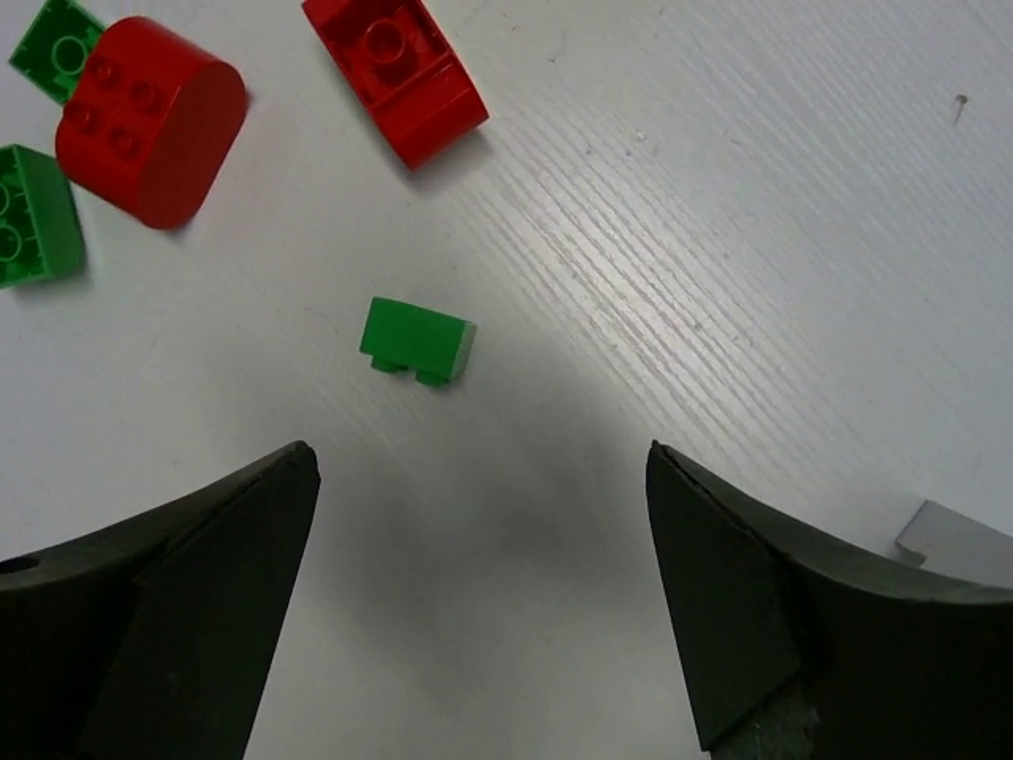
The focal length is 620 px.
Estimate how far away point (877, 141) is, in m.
0.214
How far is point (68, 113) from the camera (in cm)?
19.7
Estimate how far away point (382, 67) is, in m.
0.188
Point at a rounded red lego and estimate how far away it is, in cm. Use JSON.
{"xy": [151, 119], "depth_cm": 19.7}
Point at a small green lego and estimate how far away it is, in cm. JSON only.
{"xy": [417, 341], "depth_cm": 20.2}
